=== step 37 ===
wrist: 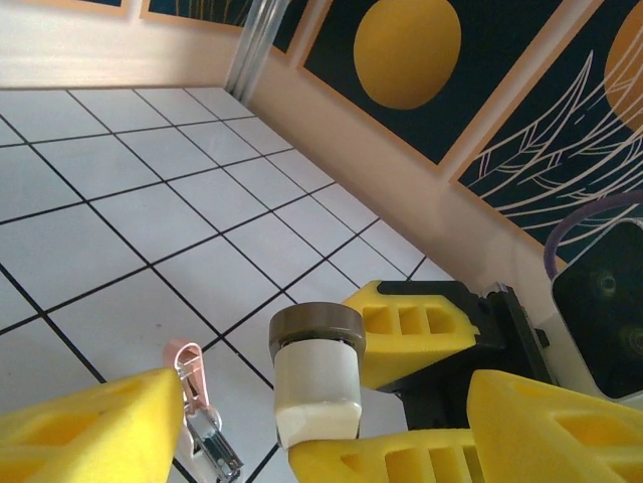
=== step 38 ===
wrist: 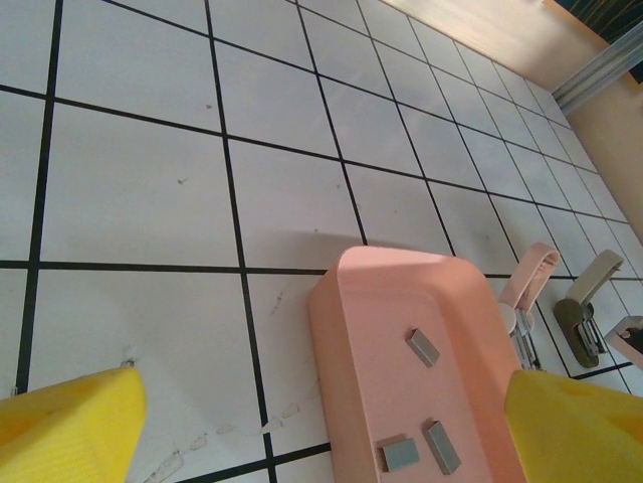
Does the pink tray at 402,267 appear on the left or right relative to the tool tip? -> Right
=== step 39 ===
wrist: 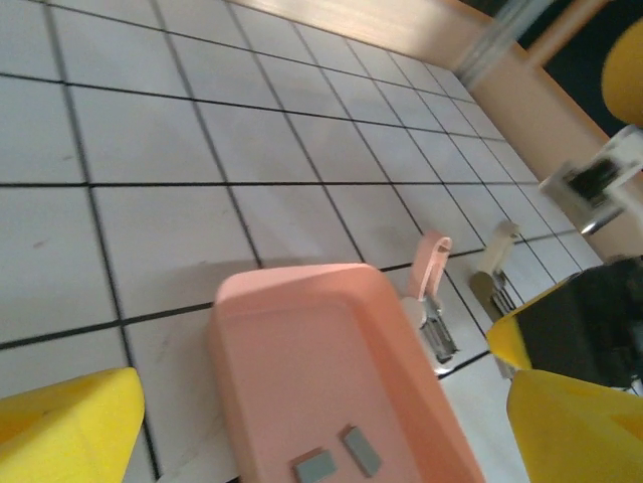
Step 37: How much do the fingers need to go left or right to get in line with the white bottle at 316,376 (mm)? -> 2 millimeters to the left
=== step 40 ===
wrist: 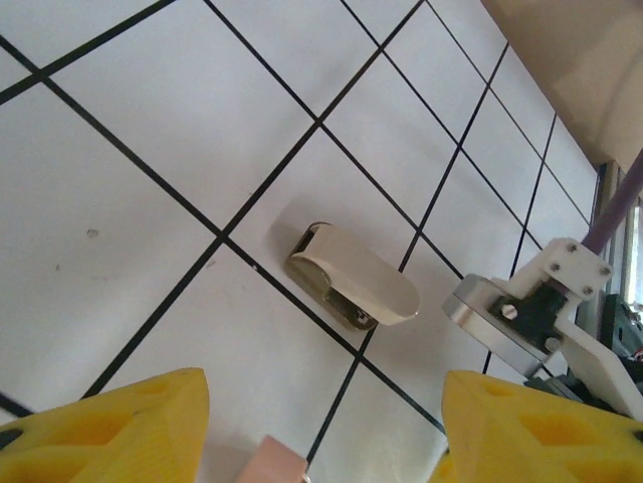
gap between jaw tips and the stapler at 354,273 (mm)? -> 106 millimeters
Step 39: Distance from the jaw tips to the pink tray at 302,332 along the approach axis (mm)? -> 151 millimeters
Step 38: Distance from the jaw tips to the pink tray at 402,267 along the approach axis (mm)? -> 156 millimeters
